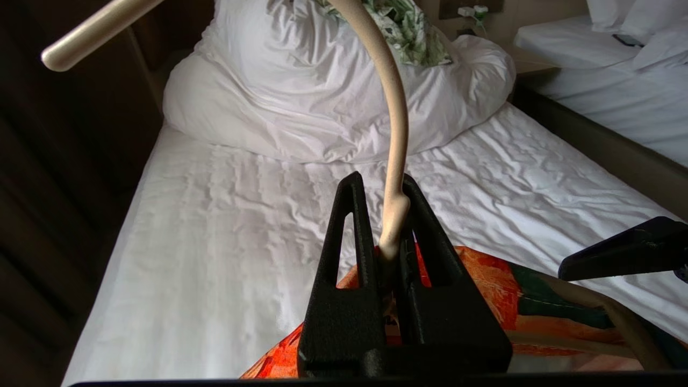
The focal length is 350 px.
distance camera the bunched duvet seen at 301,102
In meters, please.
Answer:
Approximately 0.899 m
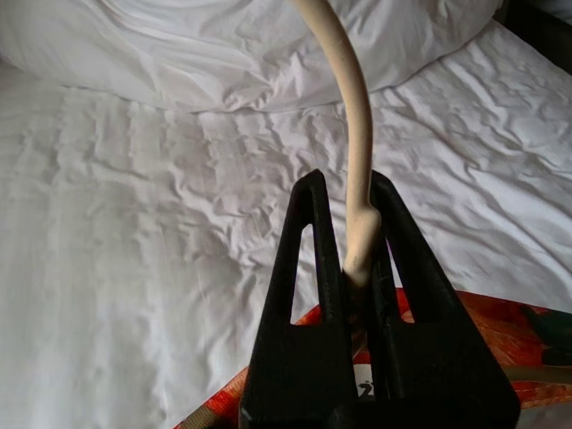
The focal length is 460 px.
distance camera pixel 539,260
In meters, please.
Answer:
Approximately 0.558 m
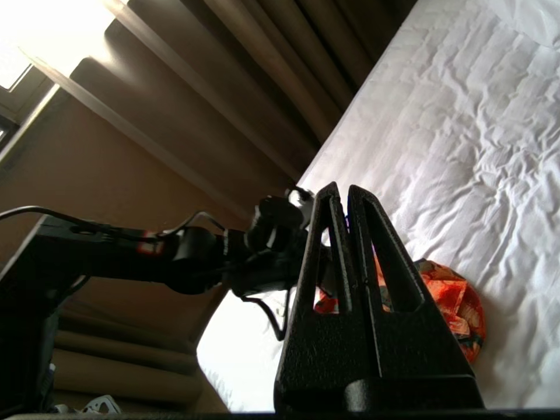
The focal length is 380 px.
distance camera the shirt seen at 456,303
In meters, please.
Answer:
Approximately 0.601 m
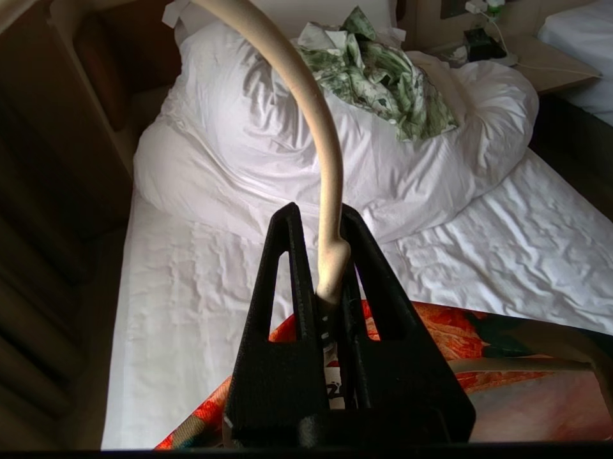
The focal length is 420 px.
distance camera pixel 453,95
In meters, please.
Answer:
Approximately 1.065 m
